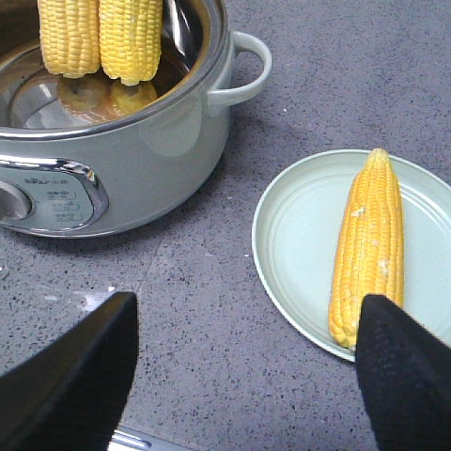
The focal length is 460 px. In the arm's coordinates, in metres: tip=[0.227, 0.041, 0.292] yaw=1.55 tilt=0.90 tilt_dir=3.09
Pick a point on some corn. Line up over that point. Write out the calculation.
Corn: at (369, 256)
Where the gripper would land: (228, 430)
Gap right in the image ≈ 0.099 m
Gap up in the image ≈ 0.114 m
Image right, in the arm's axes = (cos(yaw), sin(yaw)) = (cos(1.55), sin(1.55)) = (0.021, 1.000)
Image up, in the arm's axes = (-sin(yaw), cos(yaw)) = (-1.000, 0.021)
Move = gap right × image right + gap up × image up = 0.099 × (0.021, 1.000) + 0.114 × (-1.000, 0.021) = (-0.112, 0.101) m
New position = tip + move = (0.227, 0.041) + (-0.112, 0.101) = (0.115, 0.142) m
Distance to move = √((-0.112)² + 0.101²) = 0.151 m
Lined up before the move (within 0.02 m)? 0.151 ≥ 0.02, so no
